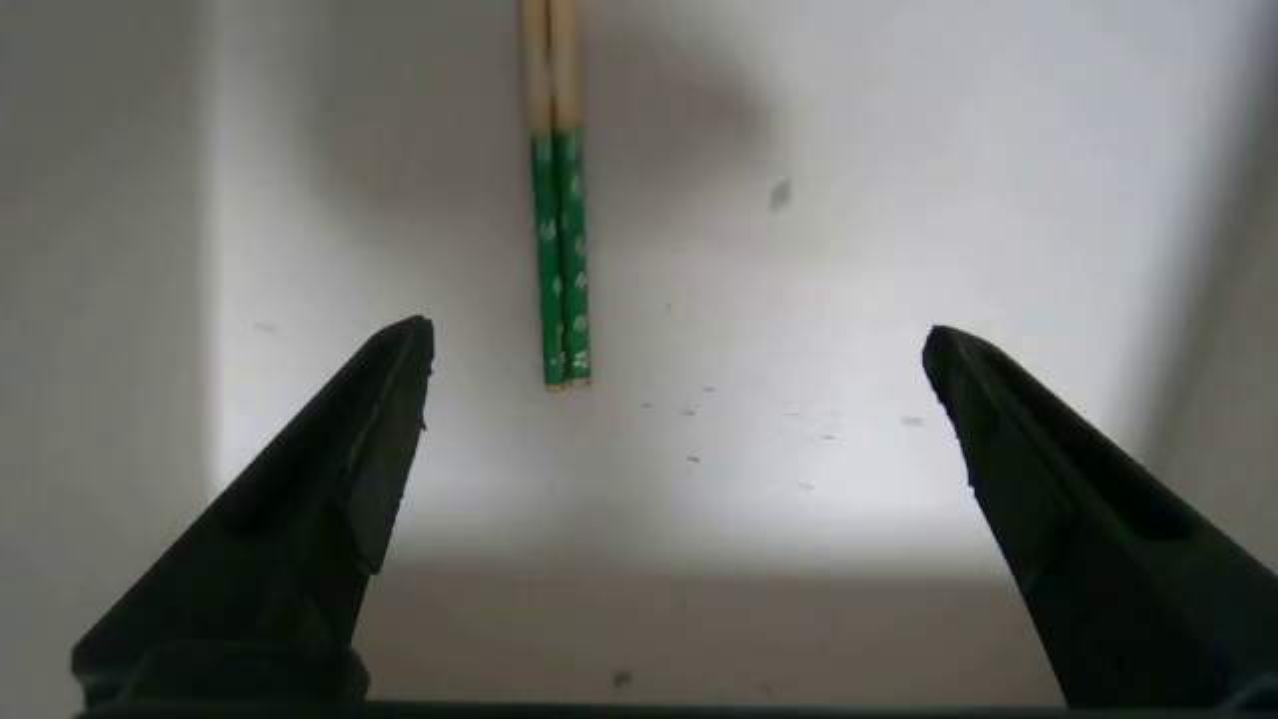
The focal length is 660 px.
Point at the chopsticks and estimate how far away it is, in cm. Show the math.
Pixel: (564, 238)
Endpoints: (535, 195), (584, 193)
Apparent span = √((584 − 535)² + (195 − 193)²) = 49 px
Actual span ≈ 1.5 cm
Depth = focal length × actual span ÷ apparent span = 660 × 1.5 ÷ 49 = 20.2 cm
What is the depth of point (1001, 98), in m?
0.218
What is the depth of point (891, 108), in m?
0.215
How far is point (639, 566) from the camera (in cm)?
24.1
